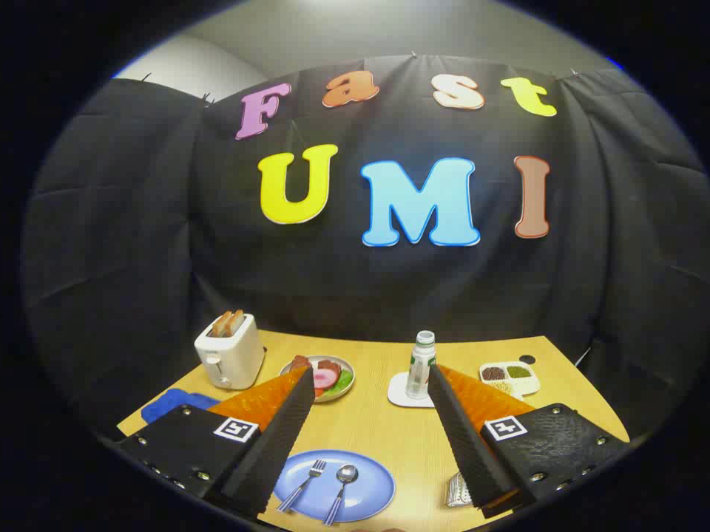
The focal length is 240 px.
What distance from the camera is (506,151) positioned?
57.3 cm

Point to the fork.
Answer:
(304, 484)

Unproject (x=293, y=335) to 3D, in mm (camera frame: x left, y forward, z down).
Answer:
(234, 859, 298)

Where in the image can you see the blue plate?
(369,488)

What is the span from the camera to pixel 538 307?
639 millimetres

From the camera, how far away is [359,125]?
2.201 feet

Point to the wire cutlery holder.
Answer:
(457, 489)

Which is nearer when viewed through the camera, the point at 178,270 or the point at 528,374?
the point at 528,374

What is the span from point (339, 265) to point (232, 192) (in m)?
0.54

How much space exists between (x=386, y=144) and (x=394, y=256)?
16.03 inches

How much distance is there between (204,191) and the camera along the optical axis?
84.8cm

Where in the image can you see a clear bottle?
[420, 366]

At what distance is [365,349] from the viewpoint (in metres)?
0.75

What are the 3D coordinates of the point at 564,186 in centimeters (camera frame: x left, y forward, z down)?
(-68.8, 53.8, -32.1)

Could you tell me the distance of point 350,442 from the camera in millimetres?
347

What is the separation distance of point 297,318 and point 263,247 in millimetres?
318

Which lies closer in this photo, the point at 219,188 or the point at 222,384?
the point at 222,384

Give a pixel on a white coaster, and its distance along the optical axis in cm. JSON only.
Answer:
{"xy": [400, 393], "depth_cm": 50.5}

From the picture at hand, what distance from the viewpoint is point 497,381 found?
0.47m

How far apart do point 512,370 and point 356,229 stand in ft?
2.17

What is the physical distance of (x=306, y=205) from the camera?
75.7 cm

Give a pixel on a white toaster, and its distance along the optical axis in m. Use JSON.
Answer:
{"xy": [230, 354], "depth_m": 0.473}
